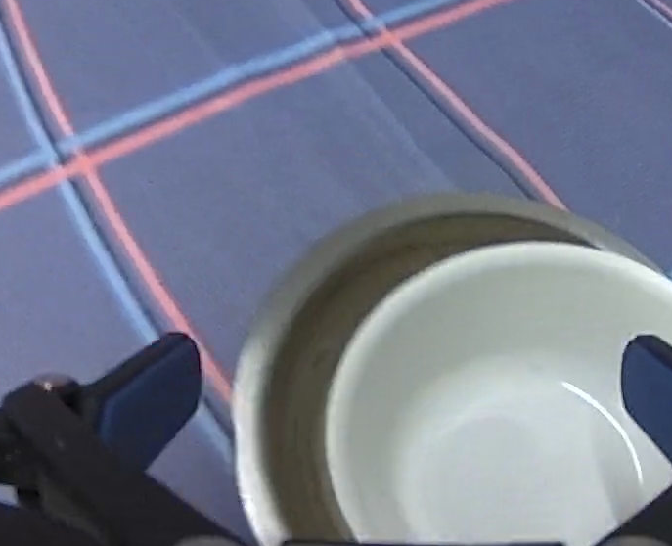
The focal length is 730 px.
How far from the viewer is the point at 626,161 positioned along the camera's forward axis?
29.6 cm

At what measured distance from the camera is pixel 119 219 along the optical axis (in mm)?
255

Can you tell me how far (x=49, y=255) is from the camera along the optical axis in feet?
0.802

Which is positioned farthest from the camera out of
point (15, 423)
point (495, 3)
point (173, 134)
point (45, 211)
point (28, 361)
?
point (495, 3)

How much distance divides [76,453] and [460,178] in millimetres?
222

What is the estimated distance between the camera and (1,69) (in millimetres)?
282

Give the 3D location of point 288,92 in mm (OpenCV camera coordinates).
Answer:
(-20, -73, 294)

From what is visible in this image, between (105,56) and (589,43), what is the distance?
23.0cm

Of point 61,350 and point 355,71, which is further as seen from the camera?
point 355,71

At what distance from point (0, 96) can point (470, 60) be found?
0.681 feet

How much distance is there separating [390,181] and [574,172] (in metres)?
0.079

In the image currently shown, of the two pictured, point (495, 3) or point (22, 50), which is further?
point (495, 3)

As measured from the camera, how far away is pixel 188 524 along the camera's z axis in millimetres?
72

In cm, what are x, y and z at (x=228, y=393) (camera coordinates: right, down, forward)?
(-3.4, 3.9, 22.9)

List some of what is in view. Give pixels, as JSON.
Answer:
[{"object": "round white plastic bowl", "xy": [530, 397]}, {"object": "larger round stainless-steel bowl", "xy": [305, 348]}]

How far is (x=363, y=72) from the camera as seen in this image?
0.305 m

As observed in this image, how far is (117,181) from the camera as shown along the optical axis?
0.263m

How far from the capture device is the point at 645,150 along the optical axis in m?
0.301
